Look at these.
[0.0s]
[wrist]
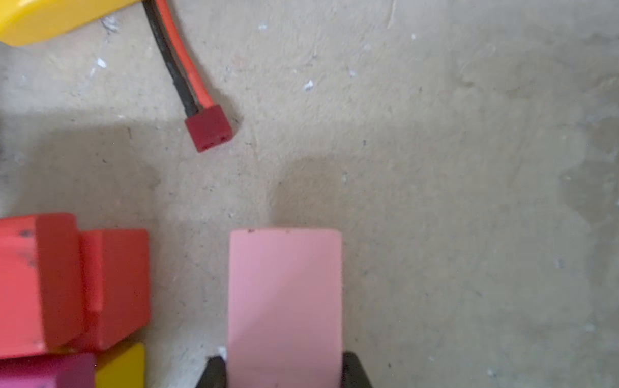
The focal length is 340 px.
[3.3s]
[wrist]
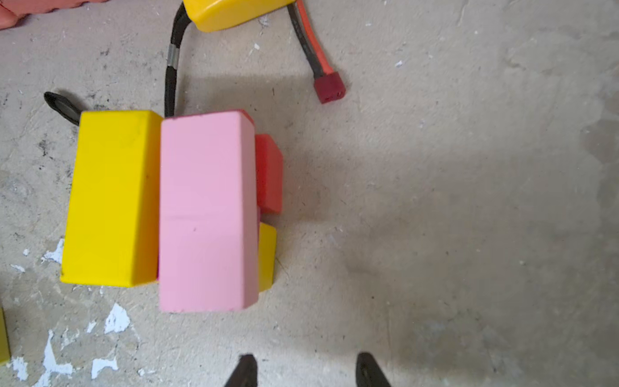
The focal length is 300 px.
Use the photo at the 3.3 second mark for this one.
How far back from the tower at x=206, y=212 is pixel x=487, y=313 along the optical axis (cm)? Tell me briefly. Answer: Roughly 3.8 cm.
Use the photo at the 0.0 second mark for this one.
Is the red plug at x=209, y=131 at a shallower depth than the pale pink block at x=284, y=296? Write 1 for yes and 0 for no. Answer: 0
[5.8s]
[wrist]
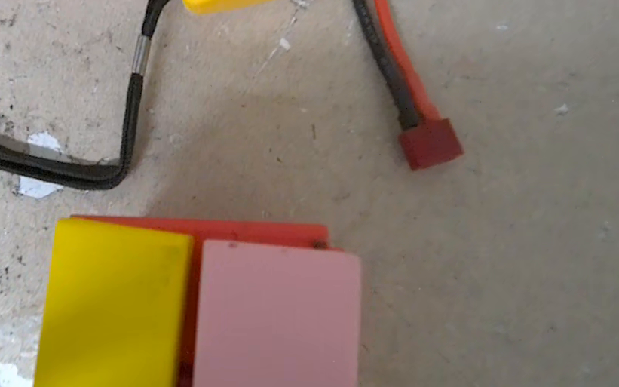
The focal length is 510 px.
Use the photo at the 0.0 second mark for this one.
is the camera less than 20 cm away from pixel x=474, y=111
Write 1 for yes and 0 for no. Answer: 1
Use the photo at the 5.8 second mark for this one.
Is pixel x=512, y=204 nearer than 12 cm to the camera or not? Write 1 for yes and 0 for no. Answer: 0
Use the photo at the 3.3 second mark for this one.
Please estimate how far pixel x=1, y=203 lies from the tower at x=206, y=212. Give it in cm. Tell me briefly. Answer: Best guess: 17.5 cm.
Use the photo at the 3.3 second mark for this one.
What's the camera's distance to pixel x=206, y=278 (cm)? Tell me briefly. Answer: About 9.4 cm from the camera.
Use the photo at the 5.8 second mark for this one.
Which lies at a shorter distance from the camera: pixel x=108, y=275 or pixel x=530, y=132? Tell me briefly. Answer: Looks like pixel x=108, y=275.
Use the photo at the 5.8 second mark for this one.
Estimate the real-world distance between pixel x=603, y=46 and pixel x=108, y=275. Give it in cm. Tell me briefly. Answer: Close to 15.2 cm.
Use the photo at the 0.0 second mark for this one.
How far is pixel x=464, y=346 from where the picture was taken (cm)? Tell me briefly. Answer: Roughly 11.8 cm.
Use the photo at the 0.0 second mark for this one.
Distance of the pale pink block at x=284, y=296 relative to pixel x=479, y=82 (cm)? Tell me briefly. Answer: roughly 9.5 cm
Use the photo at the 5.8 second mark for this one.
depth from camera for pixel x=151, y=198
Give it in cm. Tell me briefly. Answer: The depth is 15.7 cm.
